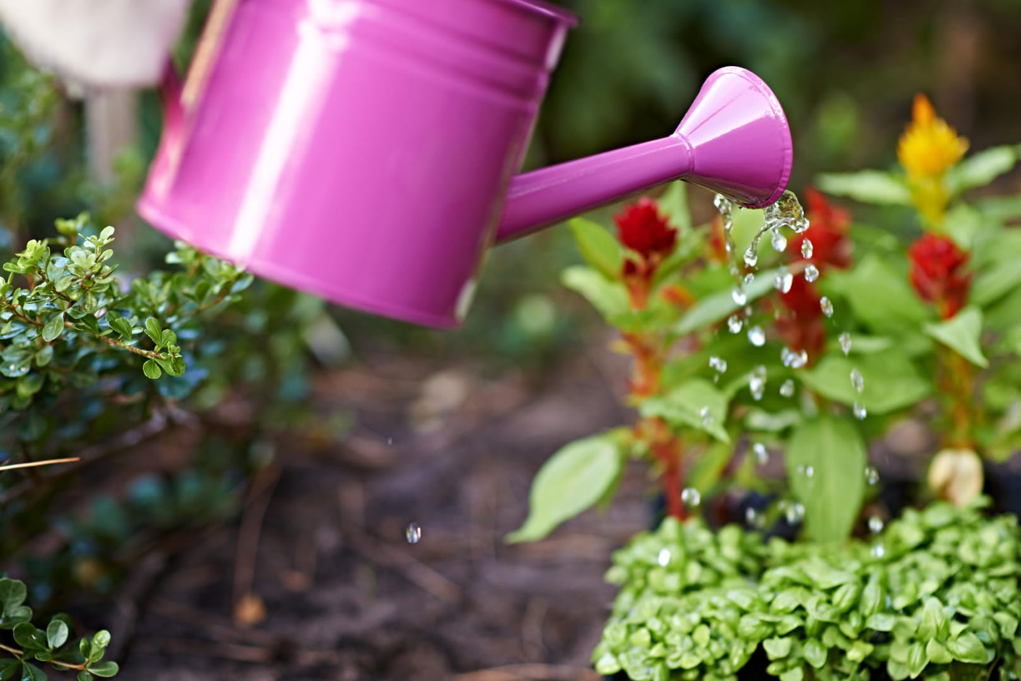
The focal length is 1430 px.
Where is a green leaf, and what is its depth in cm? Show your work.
Location: (876, 377)
Edges: (798, 375), (931, 386)
Span in the image = sqrt((931 - 798)^2 + (386 - 375)^2) = 133 px
Physical span ≈ 7.5 cm
Distance = focal length * physical span / span in the image = 1430 * 7.5 / 133 = 80.6 cm
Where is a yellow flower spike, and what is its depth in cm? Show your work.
Location: (929, 143)
Edges: (923, 95), (932, 178)
Span in the image = sqrt((932 - 923)^2 + (178 - 95)^2) = 83 px
Physical span ≈ 5.0 cm
Distance = focal length * physical span / span in the image = 1430 * 5.0 / 83 = 86.1 cm
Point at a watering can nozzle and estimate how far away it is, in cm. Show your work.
Location: (692, 154)
Edges: (505, 211), (786, 122)
Span in the image = sqrt((786 - 505)^2 + (211 - 122)^2) = 295 px
Physical span ≈ 13.6 cm
Distance = focal length * physical span / span in the image = 1430 * 13.6 / 295 = 65.9 cm
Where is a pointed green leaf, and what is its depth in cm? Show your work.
Location: (827, 476)
Edges: (824, 415), (831, 540)
Span in the image = sqrt((831 - 824)^2 + (540 - 415)^2) = 125 px
Physical span ≈ 6.9 cm
Distance = focal length * physical span / span in the image = 1430 * 6.9 / 125 = 78.9 cm
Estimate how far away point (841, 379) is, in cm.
78.6
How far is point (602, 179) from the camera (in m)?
0.66
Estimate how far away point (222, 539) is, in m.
0.99
